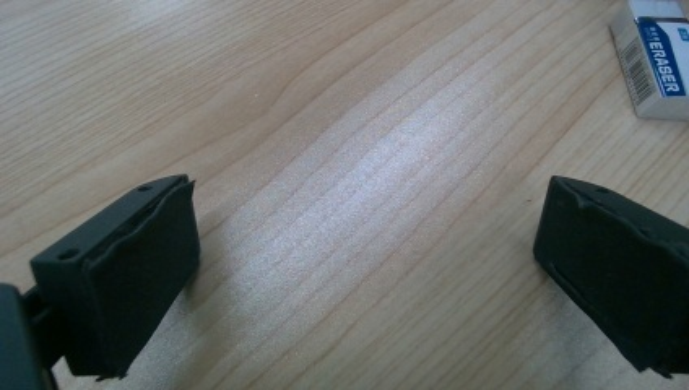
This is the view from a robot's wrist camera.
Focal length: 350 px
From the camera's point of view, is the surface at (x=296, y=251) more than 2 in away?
yes
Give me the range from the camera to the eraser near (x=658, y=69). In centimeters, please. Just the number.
11.0
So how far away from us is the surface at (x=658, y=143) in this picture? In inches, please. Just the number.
4.4
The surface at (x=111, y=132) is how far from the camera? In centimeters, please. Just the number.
11.1
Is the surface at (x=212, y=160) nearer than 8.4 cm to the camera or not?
no
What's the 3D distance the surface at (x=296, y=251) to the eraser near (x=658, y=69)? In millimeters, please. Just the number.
125
